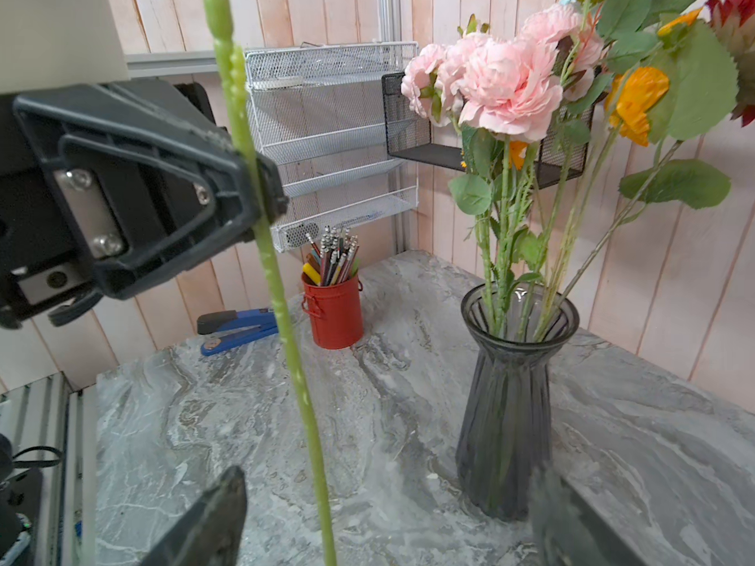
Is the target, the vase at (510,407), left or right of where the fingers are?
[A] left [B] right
B
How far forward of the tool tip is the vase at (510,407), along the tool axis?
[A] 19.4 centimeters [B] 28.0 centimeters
A
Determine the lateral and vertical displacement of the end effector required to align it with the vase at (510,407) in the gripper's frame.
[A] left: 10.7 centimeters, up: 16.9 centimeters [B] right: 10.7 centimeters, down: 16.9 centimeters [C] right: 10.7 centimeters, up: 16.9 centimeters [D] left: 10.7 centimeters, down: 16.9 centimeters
B
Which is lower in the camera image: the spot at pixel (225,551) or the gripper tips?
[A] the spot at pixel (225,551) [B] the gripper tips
A
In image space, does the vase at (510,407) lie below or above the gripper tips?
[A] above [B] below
A
